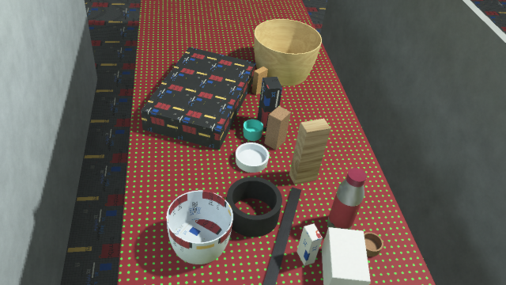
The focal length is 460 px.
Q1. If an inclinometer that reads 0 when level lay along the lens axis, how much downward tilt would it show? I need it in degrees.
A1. 43

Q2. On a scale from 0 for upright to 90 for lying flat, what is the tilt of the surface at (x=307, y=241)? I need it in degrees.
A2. 1

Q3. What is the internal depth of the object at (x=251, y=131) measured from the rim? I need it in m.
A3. 0.02

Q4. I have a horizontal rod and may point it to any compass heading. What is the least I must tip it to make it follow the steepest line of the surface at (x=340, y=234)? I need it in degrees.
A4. 0

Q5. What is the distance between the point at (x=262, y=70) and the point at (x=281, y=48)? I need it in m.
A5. 0.18

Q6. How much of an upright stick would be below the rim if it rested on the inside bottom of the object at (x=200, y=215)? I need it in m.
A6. 0.07

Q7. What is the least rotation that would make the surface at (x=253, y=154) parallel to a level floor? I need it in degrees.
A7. 0

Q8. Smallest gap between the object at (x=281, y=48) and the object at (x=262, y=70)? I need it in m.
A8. 0.02

